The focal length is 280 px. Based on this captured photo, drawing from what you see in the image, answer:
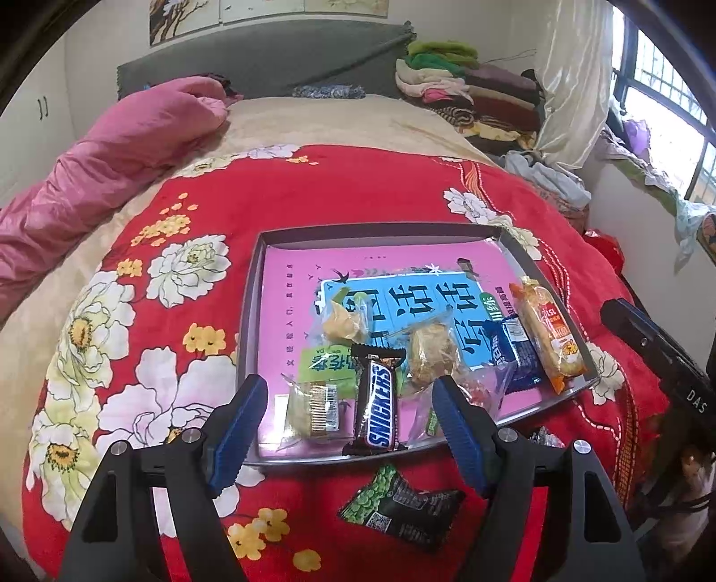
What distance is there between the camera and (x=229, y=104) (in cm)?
120.9

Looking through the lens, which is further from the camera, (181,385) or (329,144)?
(329,144)

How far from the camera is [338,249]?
0.30 metres

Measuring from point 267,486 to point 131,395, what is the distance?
0.492ft

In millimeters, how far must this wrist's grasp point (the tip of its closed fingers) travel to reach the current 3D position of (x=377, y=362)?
62

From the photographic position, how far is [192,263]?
0.862ft

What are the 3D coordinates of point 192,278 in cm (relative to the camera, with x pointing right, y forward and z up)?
(-16.6, 25.0, 2.9)

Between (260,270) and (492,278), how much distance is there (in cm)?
25.4

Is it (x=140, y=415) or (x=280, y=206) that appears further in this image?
(x=280, y=206)

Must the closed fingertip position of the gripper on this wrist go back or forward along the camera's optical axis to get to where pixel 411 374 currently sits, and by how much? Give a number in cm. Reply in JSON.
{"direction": "forward", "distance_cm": 6.1}

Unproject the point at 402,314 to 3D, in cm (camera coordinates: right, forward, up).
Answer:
(4.6, 25.1, -0.7)

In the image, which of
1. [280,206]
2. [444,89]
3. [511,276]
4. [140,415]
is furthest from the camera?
[444,89]

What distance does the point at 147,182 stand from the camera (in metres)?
0.48

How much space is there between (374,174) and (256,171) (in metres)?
0.21

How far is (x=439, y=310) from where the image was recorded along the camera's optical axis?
0.841ft

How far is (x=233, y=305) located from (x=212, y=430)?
189mm

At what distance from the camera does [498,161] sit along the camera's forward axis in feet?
4.21

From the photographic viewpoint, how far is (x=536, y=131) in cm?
122.5

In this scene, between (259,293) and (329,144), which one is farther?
(329,144)

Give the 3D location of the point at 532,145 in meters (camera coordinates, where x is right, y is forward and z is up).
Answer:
(1.143, 1.254, 1.021)

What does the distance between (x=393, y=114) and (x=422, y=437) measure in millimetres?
1188

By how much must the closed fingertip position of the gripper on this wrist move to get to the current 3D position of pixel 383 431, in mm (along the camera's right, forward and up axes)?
(20, 34, -46)

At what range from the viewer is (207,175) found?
1.395 feet

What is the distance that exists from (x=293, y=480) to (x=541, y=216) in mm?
549

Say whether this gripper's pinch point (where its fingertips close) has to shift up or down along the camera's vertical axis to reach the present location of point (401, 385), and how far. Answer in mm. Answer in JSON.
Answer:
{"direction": "down", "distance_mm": 23}

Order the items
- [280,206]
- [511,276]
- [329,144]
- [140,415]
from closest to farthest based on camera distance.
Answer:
[140,415] → [511,276] → [280,206] → [329,144]

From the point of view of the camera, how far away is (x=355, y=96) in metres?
1.29
